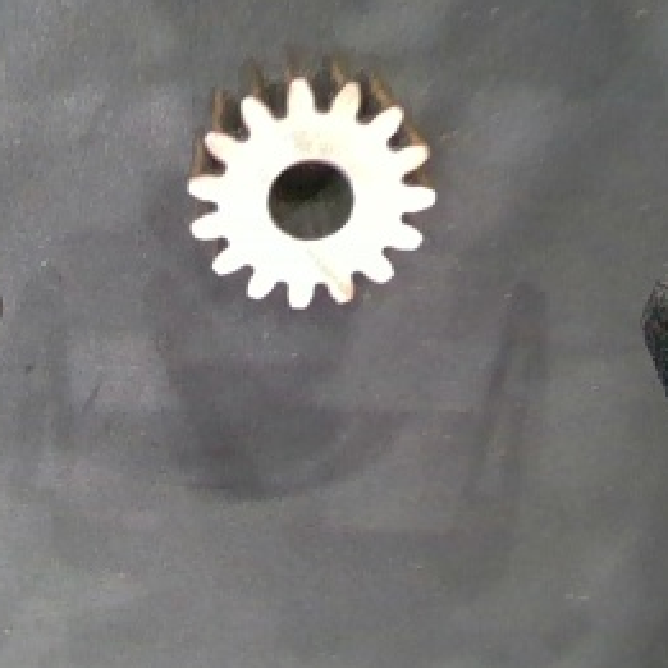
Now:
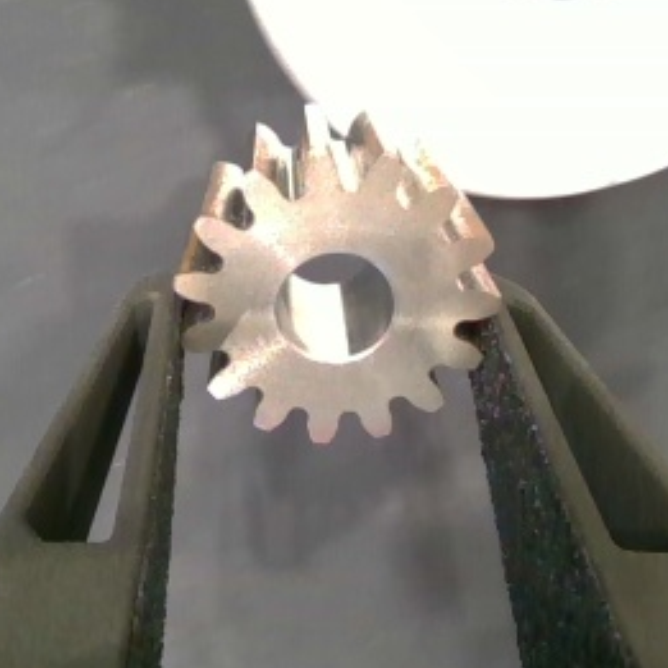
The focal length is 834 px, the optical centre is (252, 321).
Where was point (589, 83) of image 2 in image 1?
out of view
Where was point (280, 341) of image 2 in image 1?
moved
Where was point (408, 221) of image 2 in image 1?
moved
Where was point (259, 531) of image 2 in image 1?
[469, 307]
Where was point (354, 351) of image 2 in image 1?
moved
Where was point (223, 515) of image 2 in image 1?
[432, 277]
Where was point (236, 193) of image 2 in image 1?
on the gripper
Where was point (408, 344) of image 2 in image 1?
moved
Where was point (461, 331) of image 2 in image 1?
on the gripper
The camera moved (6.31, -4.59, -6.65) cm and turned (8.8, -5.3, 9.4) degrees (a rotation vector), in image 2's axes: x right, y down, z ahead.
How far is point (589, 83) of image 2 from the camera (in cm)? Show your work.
Same point in image 1: out of view, so can't triangulate
Depth ~ 18.8 cm
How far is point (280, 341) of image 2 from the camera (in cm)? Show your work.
Same point in image 1: it moved, so can't triangulate
Depth ~ 10.9 cm
